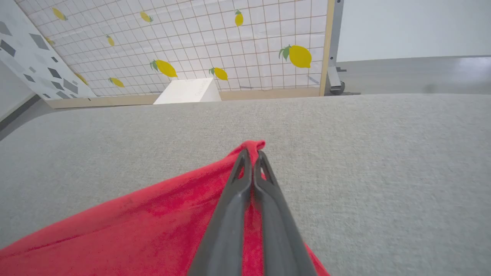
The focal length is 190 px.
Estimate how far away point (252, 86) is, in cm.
84.3
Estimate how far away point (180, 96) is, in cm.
80.4
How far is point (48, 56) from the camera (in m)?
0.949
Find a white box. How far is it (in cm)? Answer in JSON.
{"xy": [196, 90], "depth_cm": 80.4}
